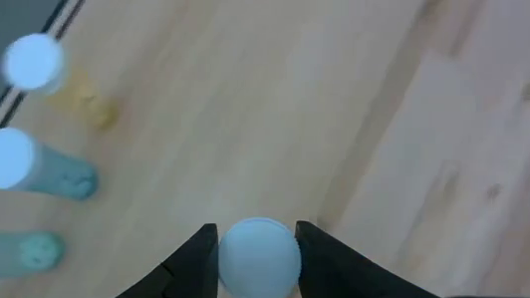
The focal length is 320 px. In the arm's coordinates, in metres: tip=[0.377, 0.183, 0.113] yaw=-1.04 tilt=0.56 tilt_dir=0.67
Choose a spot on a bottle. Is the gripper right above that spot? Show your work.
Bottle: at (258, 260)
Spot straight below the gripper: (254, 238)
Gap right in the picture ≈ 0.001 m
Gap up in the picture ≈ -0.006 m
Picture right, in the arm's axes = (cos(yaw), sin(yaw)) = (cos(-1.04), sin(-1.04)) = (0.506, -0.862)
Picture up, in the arm's axes = (-sin(yaw), cos(yaw)) = (0.862, 0.506)
Move = gap right × picture right + gap up × picture up = 0.001 × (0.506, -0.862) + (-0.006) × (0.862, 0.506) = (-0.005, -0.004) m
Target = tip + move = (0.377, 0.183) + (-0.005, -0.004) = (0.372, 0.179) m
Distance to move = √((-0.005)² + (-0.004)²) = 0.006 m
Lined up (within 0.02 m)? 0.006 < 0.02, so yes
